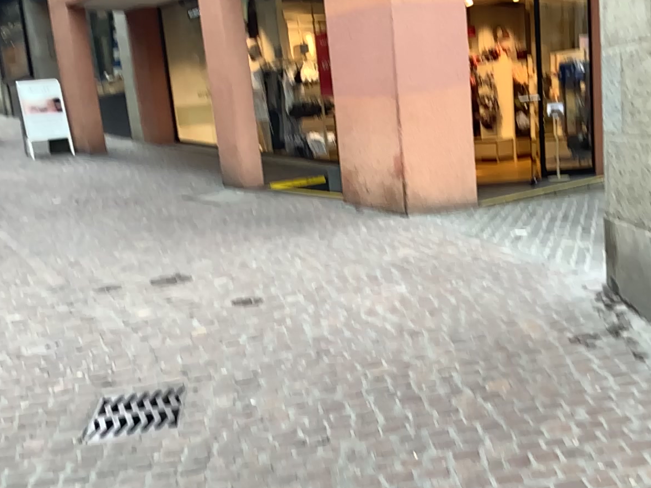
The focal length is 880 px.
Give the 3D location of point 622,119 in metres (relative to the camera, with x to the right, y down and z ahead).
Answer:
(1.51, -0.63, 4.43)

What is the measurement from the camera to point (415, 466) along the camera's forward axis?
2.99 metres

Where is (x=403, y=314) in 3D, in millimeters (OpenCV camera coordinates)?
(429, 385, 4808)

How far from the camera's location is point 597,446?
9.81 feet

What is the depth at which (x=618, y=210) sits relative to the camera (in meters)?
4.55

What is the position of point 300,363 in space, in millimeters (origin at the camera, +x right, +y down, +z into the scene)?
(-121, 573, 4202)

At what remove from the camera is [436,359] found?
4.06 meters

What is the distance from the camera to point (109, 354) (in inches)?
183

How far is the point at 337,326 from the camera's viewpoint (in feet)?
15.5

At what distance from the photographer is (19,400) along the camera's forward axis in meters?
4.08

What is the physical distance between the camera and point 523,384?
3653 millimetres

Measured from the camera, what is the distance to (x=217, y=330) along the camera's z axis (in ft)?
16.0
